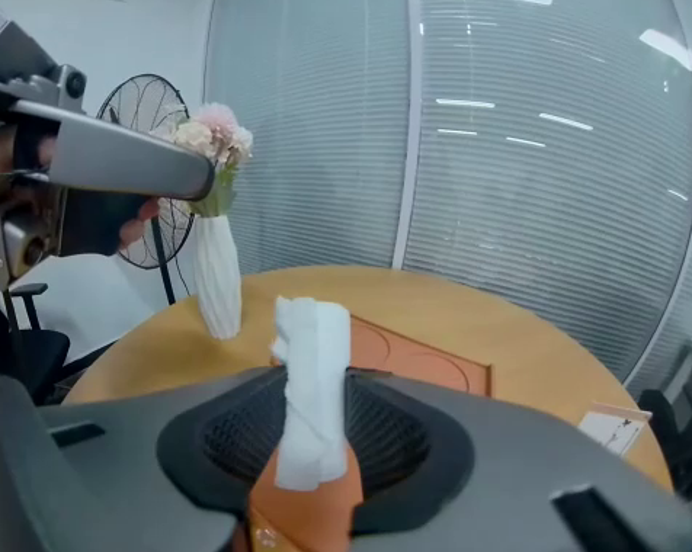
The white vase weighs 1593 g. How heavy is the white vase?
The white vase weighs 1593 g.

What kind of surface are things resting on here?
A round wooden table

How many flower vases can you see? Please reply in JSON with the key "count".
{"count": 1}

From the viewpoint of this shot, is the point located at column 428, row 360 under 700 millimeters away? Write 1 for yes and 0 for no.
1

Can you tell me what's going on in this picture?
A gripper holds a folded white item above a table, with an orange tray, flowers in a vase and a fan beyond it.

Tell me the distance from the viewpoint to point column 435, row 224.
699 millimeters.

Tell me how far it is between the point located at column 428, row 360 and point column 236, row 426.
264 millimeters.

